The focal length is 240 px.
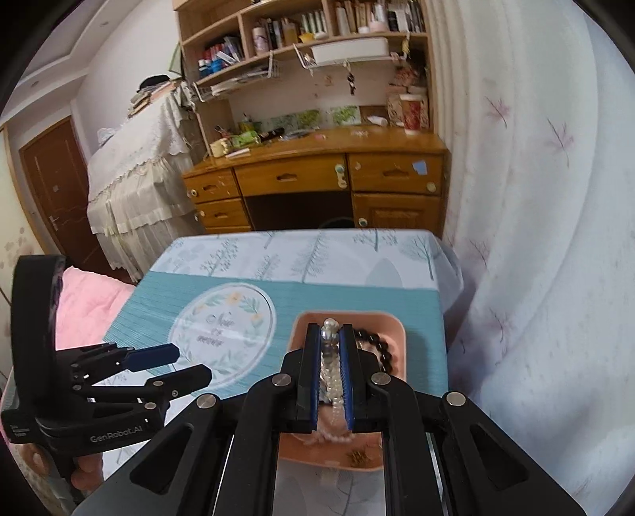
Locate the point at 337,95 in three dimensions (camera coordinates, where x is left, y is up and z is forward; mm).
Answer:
(-57, 987, 1094)

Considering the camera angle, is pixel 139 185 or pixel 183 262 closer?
pixel 183 262

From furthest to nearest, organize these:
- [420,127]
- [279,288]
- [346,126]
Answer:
[346,126] > [420,127] > [279,288]

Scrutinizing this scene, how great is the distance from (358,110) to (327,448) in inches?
56.47

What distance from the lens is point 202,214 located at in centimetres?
119.4

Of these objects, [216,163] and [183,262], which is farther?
[216,163]

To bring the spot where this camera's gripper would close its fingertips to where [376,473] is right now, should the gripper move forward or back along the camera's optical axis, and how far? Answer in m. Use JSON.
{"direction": "forward", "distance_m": 0.068}

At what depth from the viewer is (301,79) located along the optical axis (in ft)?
3.46

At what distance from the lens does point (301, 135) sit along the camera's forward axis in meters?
1.09

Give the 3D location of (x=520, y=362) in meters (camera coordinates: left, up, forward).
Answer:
(-0.247, -0.114, 0.222)

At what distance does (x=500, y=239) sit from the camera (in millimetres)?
320

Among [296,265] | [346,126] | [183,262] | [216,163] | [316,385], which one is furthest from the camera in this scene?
[346,126]

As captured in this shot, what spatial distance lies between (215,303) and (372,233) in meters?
0.35

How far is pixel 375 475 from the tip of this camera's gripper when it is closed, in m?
0.21

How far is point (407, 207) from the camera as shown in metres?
0.89

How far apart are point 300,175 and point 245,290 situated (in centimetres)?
63.5

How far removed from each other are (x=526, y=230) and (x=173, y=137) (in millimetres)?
1532

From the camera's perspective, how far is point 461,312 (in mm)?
550

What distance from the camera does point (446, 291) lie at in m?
0.52

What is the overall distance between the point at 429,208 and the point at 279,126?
104.0 centimetres

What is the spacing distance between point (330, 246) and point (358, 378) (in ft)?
1.40

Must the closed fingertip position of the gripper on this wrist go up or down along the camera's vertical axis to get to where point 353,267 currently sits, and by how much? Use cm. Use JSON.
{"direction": "up", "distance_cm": 4.6}

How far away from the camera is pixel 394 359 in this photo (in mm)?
299

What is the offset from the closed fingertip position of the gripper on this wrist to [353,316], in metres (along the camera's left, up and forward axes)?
(-0.033, -0.022, 0.191)

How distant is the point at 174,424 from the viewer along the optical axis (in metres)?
0.05

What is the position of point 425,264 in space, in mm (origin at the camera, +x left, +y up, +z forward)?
(-179, 15, 421)

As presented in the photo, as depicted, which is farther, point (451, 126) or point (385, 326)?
point (451, 126)
